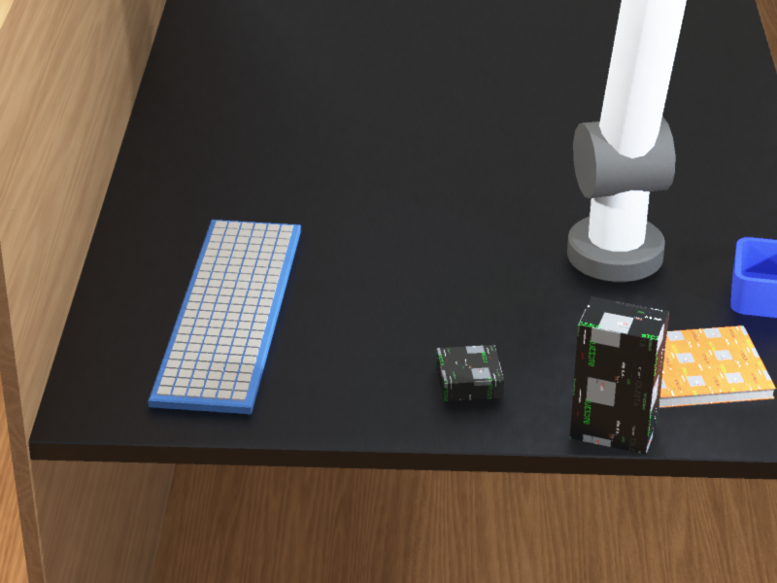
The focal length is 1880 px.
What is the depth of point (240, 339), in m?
2.46
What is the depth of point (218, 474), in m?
3.59
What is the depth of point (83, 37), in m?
2.59
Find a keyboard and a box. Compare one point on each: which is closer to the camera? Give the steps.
Keyboard: pixel (226, 319), depth ≈ 249.4 cm
Box: pixel (618, 374), depth ≈ 223.7 cm
Compare the depths: 223.7 < 249.4
Closer to the camera: box
